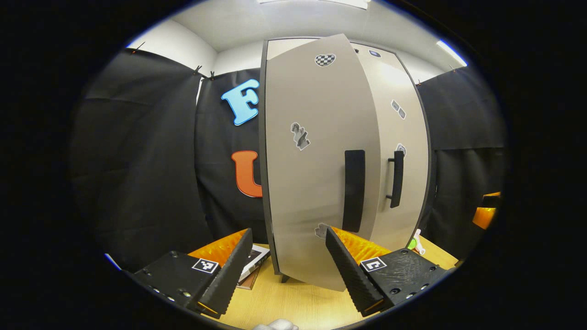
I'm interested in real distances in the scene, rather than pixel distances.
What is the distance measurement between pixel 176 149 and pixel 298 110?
769 millimetres

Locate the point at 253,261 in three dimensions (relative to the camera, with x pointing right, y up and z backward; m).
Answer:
(-0.176, -0.473, -0.509)

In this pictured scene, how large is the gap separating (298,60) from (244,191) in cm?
82.5

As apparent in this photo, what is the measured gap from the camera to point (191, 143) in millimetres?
751

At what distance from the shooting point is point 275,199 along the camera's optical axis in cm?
35.6

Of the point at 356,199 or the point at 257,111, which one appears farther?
the point at 257,111

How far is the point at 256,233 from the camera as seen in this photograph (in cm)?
87.3

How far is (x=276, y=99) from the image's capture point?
1.047ft

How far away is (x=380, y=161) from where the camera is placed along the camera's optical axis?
21.7 centimetres

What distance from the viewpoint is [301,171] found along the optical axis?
0.308 meters

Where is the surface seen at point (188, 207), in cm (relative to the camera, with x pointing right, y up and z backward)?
(-63.8, -27.3, -69.5)

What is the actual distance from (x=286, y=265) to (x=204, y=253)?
1.387ft

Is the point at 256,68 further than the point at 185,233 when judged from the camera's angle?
Yes

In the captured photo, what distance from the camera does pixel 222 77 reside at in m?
0.802

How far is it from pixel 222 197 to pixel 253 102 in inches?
28.81

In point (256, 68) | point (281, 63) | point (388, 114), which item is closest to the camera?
point (388, 114)

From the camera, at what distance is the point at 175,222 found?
0.581m

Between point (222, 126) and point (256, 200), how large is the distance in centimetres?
59.1

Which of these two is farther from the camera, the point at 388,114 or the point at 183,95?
the point at 183,95

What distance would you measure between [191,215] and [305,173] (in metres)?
0.833

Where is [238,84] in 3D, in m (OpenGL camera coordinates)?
(-0.390, 0.671, -0.822)

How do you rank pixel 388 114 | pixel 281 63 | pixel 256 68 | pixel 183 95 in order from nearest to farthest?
pixel 388 114 → pixel 281 63 → pixel 183 95 → pixel 256 68

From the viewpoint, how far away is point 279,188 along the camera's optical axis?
13.64 inches
